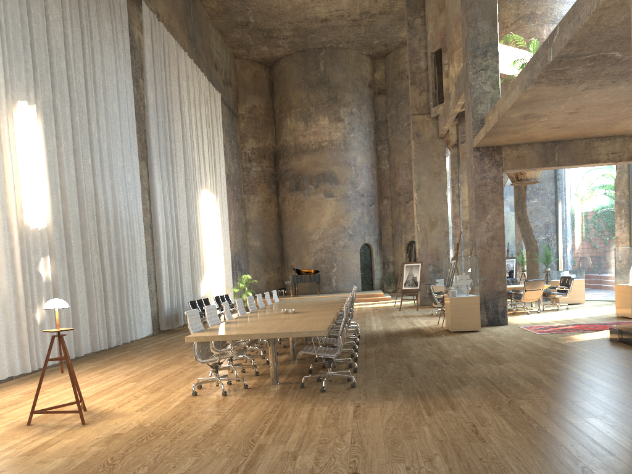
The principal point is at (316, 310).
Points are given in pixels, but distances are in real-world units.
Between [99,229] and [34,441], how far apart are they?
705 centimetres

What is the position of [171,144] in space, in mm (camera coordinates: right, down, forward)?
(-4173, -4775, 15638)

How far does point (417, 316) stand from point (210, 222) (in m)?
8.35

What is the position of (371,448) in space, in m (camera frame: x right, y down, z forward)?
(0.43, 1.08, 4.25)

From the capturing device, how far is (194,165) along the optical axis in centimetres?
1759

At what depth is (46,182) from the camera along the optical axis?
934 centimetres

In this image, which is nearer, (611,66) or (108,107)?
(611,66)

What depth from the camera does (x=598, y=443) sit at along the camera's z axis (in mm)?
4067

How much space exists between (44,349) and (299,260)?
57.9ft

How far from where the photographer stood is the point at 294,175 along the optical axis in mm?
25745

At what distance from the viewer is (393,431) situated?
4.65m

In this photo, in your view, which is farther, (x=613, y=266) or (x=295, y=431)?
(x=613, y=266)

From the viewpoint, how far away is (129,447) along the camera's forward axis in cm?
463

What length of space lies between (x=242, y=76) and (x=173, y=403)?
22.9 metres

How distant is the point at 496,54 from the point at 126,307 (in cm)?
963

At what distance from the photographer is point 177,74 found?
16.5 m

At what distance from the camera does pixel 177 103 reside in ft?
53.8

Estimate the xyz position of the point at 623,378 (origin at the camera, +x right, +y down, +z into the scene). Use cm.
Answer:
(349, 77, 616)

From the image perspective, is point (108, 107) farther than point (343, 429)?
Yes

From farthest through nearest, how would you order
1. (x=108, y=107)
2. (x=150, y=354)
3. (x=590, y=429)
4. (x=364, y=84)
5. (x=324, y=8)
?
(x=364, y=84) → (x=324, y=8) → (x=108, y=107) → (x=150, y=354) → (x=590, y=429)

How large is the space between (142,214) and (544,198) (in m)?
12.6

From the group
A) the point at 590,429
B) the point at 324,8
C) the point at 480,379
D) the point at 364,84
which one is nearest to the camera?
the point at 590,429

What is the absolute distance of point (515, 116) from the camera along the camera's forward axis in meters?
9.30
